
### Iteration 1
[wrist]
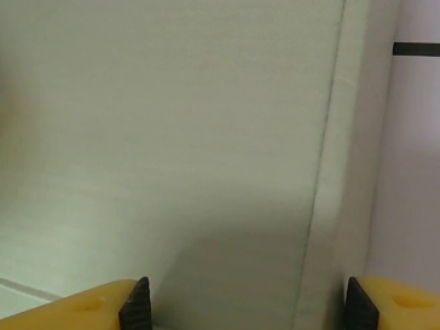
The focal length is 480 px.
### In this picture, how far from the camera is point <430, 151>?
12.0 centimeters

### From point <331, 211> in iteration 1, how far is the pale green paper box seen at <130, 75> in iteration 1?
5.7 centimeters


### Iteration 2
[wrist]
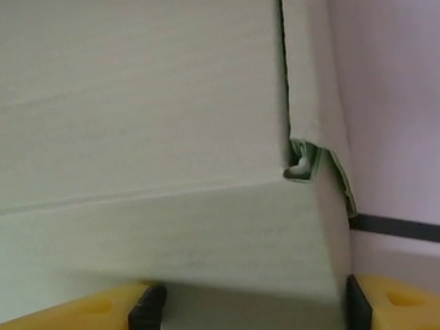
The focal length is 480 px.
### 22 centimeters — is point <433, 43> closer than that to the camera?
Yes


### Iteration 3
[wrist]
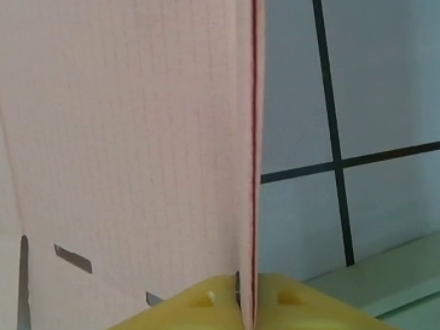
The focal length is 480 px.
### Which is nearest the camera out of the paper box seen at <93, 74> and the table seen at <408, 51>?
The paper box

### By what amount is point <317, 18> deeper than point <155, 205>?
4.6 centimeters

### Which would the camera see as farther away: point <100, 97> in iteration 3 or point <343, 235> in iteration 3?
Point <343, 235> in iteration 3

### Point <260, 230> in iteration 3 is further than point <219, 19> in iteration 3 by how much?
8.0 centimeters

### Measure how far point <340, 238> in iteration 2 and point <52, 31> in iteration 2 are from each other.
8.0 centimeters

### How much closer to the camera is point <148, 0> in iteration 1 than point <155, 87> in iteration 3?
2.6 centimeters

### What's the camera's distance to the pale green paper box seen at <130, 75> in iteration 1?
11.3 centimeters

